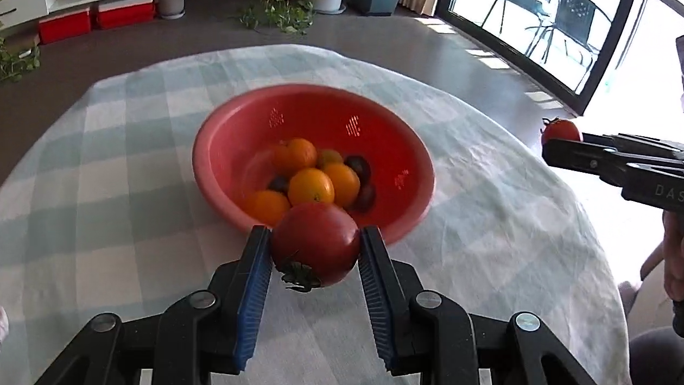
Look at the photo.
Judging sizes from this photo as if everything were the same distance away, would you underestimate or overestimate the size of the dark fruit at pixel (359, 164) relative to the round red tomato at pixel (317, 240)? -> underestimate
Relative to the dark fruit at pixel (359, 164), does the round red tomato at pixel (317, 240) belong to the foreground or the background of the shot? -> the foreground
